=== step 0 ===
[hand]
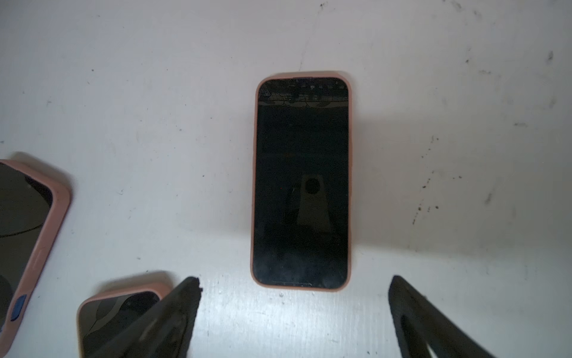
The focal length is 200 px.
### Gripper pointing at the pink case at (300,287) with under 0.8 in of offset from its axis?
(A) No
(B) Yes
A

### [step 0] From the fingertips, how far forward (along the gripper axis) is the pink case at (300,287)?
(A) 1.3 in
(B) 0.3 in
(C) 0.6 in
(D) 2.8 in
A

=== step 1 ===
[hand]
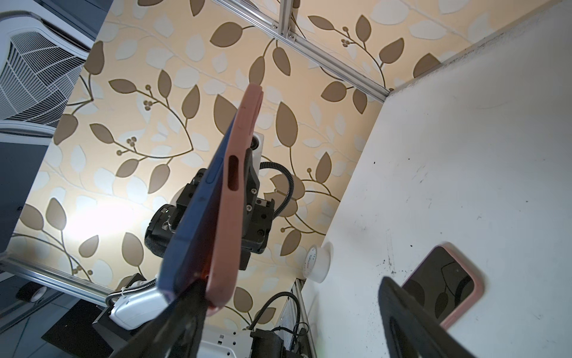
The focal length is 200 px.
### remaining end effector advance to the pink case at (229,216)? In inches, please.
0.4 in

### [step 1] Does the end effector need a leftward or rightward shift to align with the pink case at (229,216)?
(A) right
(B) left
B

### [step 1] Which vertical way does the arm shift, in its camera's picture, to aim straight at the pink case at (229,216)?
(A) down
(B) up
B

